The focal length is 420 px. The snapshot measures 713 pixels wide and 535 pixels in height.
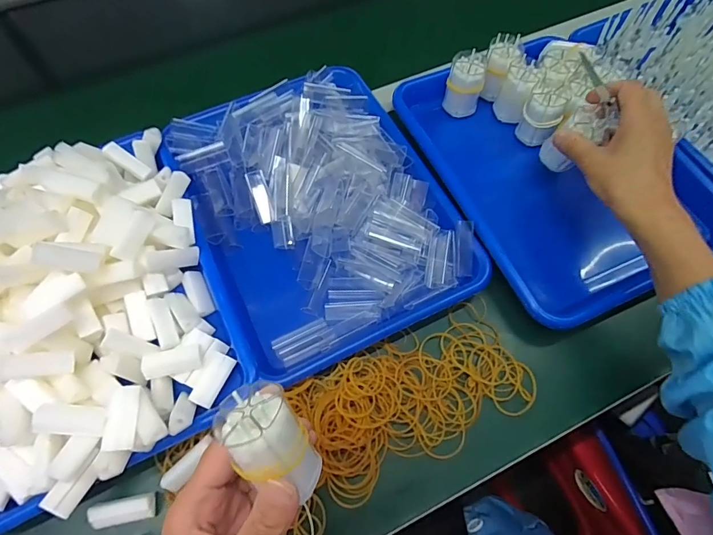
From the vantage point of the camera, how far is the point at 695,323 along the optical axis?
0.29 meters

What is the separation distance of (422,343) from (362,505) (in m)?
0.14

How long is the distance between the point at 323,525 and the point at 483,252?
27.6cm

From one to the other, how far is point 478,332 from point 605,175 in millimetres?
174

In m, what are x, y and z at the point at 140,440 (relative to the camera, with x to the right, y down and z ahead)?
(-0.160, 0.128, 0.307)

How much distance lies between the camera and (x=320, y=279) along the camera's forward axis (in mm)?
404

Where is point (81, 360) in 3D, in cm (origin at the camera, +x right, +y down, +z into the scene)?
(-23.3, 7.9, 35.3)

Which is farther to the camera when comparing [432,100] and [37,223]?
[432,100]

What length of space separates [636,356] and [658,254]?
11.7cm

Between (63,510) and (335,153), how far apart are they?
370 mm

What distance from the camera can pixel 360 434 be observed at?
0.34 metres

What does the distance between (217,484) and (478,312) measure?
27.4cm

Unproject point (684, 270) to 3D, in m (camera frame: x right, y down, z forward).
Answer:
(0.241, 0.002, 0.306)

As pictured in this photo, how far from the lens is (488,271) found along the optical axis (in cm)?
39.7

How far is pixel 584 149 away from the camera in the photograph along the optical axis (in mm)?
371

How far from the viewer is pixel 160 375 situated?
35.0 cm

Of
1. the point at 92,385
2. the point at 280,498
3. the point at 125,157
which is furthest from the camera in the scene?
the point at 125,157

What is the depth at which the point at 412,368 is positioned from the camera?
37.4 centimetres

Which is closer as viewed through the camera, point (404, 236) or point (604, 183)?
point (604, 183)

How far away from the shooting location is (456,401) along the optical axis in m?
0.36

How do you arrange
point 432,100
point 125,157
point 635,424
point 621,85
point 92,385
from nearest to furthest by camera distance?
point 92,385 < point 621,85 < point 125,157 < point 432,100 < point 635,424

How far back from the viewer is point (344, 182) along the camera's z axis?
16.62 inches

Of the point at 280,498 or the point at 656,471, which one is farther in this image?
the point at 656,471
